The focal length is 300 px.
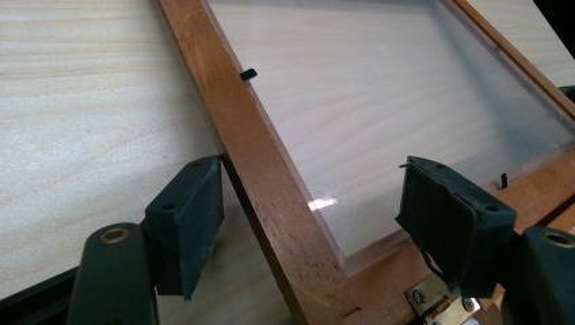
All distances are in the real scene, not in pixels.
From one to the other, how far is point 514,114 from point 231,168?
0.286 meters

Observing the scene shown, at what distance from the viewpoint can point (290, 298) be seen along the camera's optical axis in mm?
78

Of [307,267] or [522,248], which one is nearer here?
[522,248]

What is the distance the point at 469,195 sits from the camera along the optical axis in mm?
70

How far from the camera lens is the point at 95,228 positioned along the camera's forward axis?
0.330ft

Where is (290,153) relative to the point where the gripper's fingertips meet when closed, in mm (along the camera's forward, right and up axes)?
(32, -8, 12)

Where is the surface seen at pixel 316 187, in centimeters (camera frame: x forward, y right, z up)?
(14.4, 1.4, -1.2)

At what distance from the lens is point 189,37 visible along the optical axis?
0.100 metres

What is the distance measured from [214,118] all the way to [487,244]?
76 mm

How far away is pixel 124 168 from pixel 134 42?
61mm

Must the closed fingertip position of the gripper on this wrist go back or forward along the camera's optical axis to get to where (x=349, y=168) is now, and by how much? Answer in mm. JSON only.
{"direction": "forward", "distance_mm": 44}

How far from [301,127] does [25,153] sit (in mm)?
112

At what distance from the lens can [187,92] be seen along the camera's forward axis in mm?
135

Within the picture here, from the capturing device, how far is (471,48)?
0.276 metres

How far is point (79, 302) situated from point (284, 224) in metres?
0.047

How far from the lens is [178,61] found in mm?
138

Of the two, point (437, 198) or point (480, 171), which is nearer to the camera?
point (437, 198)

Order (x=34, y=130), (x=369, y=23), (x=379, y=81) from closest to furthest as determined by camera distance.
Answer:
(x=34, y=130) < (x=379, y=81) < (x=369, y=23)

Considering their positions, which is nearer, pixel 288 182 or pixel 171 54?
pixel 288 182

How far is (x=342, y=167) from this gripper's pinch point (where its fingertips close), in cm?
4.7

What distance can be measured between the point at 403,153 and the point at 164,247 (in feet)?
0.503

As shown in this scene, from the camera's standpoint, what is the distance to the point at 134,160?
114mm

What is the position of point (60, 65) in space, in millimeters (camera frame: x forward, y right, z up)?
(115, -90, 38)

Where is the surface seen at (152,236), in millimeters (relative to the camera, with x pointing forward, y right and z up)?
(65, -30, -16)

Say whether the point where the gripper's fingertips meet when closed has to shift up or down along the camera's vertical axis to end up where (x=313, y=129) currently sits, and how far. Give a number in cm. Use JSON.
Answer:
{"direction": "up", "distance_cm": 2.5}

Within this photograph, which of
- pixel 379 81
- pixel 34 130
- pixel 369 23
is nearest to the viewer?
pixel 34 130

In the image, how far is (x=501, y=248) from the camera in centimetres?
6.5
